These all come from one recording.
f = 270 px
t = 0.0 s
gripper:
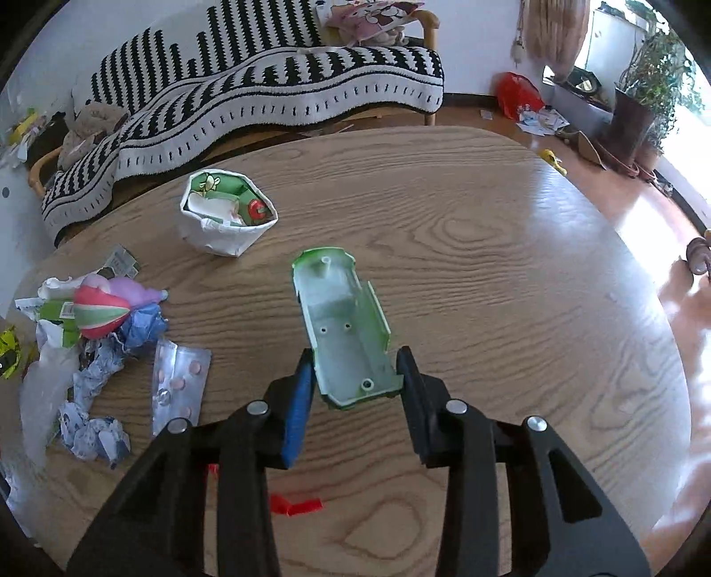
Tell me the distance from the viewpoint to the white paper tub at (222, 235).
164mm
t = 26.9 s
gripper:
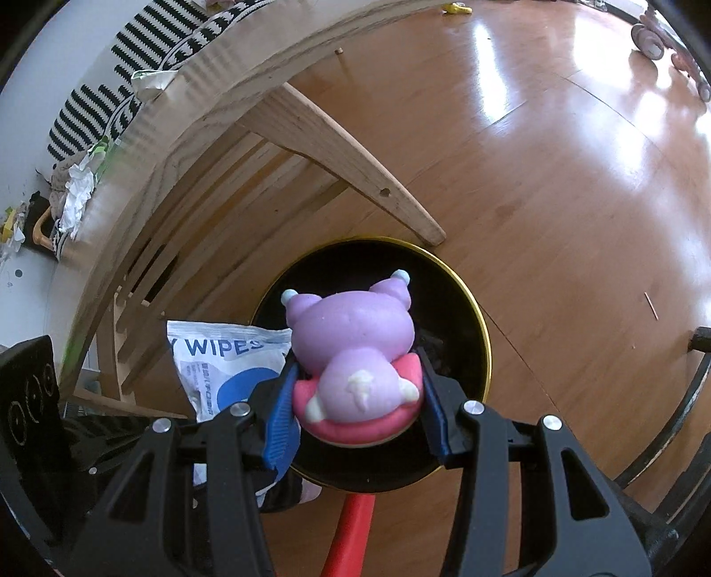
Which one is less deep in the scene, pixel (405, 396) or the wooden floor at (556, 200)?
Pixel (405, 396)
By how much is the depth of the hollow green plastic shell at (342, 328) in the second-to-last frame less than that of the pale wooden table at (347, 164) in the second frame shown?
160mm
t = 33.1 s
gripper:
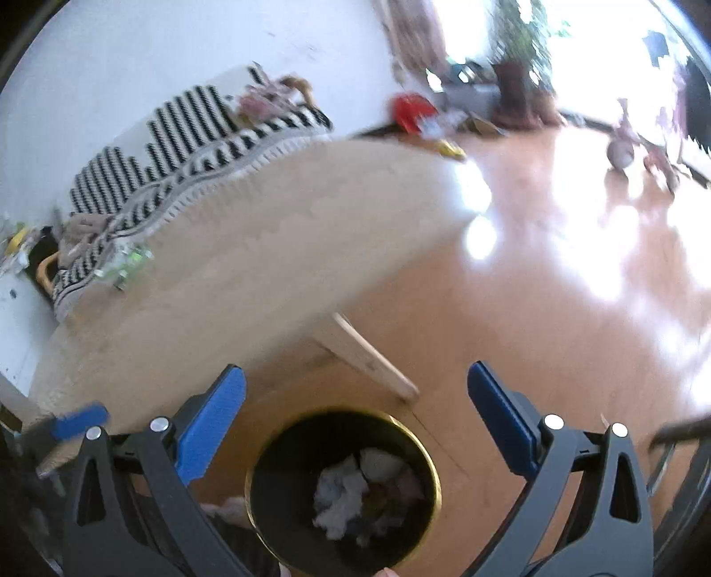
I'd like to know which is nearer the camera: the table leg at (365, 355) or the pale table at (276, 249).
The pale table
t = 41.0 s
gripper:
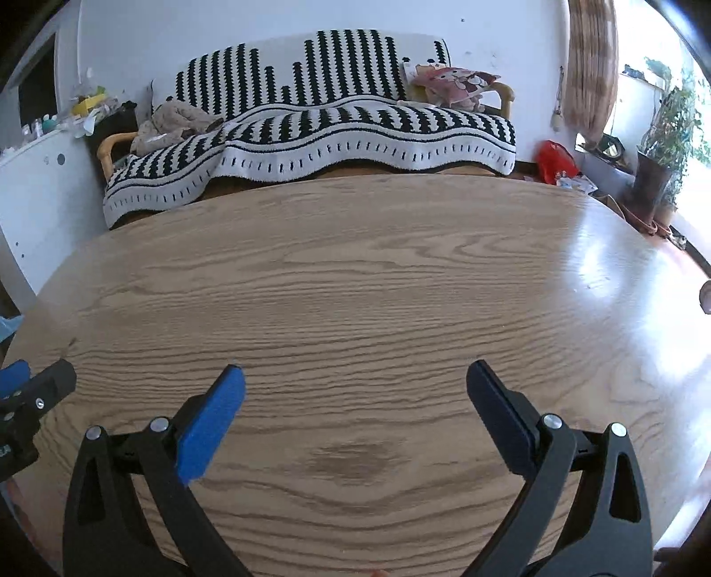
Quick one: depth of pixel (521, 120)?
1433mm
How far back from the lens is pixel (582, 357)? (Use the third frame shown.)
540mm
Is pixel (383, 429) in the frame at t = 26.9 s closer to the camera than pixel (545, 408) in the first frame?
Yes
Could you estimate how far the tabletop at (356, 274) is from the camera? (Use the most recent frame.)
228mm
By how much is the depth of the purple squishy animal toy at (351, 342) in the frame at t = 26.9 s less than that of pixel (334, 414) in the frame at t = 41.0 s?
39mm
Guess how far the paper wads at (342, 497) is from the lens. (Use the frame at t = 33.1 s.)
390mm
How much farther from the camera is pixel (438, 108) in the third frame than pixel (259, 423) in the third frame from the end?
1954mm
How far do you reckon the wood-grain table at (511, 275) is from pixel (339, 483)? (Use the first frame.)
173mm
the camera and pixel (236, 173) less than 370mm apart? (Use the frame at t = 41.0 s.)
No
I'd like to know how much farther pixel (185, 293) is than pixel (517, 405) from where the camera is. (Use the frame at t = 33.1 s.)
220mm
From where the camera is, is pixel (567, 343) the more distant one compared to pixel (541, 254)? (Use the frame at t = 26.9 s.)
No
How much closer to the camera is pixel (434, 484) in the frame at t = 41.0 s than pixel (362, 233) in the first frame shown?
94mm
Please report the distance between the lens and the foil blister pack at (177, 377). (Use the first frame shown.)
144mm
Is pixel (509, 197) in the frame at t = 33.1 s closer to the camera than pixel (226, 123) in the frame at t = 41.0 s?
No
